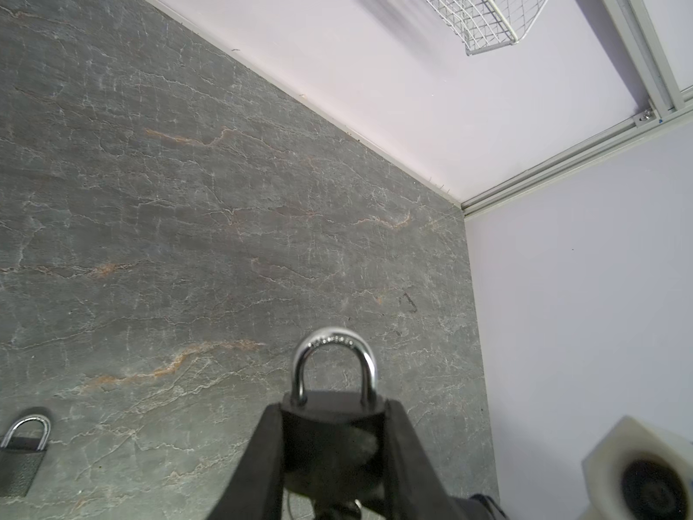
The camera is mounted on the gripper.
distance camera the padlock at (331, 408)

89mm or so.

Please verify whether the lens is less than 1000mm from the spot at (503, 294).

yes

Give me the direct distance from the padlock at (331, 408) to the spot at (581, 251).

My estimate is 716mm.

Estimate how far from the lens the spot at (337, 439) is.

Somewhere near 83mm.

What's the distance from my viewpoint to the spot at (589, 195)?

About 641mm from the camera.

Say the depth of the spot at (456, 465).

516mm.

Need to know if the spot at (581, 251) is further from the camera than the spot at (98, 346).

yes

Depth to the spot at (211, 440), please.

It's roughly 298mm from the lens.

